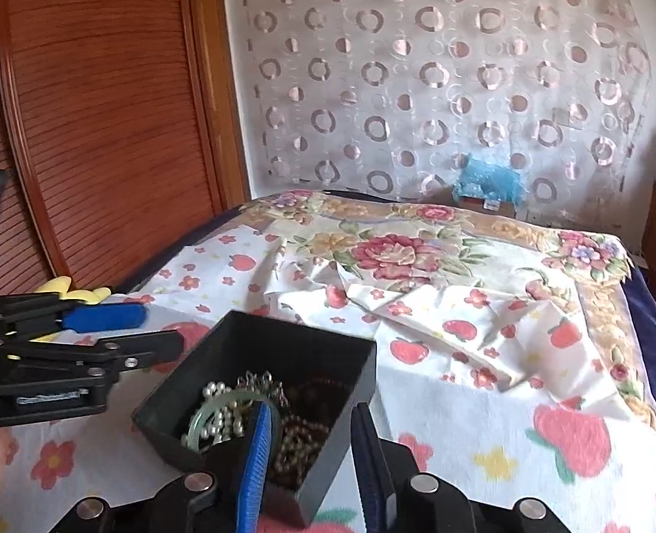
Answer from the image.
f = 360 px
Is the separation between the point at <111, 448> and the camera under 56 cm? yes
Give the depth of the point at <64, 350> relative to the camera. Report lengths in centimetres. As far as I can tell, the point at <64, 350> is 12.6 cm from the camera.
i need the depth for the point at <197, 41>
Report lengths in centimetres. The image puts the point at <197, 41> at a depth of 107.9 cm.
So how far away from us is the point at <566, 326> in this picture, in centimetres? The camera is separated from the point at <566, 326> by 59.8 cm.
